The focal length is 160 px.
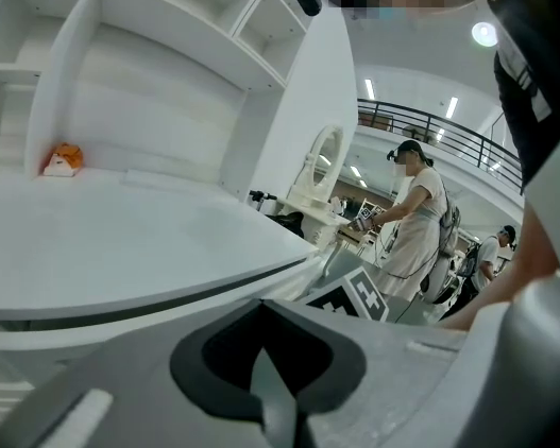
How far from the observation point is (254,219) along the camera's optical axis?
19.76 inches

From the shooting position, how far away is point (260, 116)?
0.588 metres

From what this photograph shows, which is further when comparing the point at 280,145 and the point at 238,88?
the point at 280,145

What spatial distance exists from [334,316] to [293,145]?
114.3cm

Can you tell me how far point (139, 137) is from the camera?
401 mm

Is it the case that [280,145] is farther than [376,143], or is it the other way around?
[376,143]

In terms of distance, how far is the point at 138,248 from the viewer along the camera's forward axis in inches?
6.56

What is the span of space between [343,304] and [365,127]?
4029 millimetres

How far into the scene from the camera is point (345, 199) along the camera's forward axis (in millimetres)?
6288

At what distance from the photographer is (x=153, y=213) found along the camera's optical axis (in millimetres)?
260

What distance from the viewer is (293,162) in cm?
114.6

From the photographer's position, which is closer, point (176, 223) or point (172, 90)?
point (176, 223)

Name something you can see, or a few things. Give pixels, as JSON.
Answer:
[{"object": "person", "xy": [411, 224]}]

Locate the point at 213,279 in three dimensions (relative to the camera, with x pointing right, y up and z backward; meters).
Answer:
(-0.084, -0.072, -0.189)

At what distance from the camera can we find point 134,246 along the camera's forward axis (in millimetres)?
165

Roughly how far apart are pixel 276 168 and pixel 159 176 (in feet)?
2.351

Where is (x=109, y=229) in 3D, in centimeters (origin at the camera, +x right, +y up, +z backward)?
(-24.7, -1.0, -16.1)

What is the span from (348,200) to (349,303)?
6758 mm
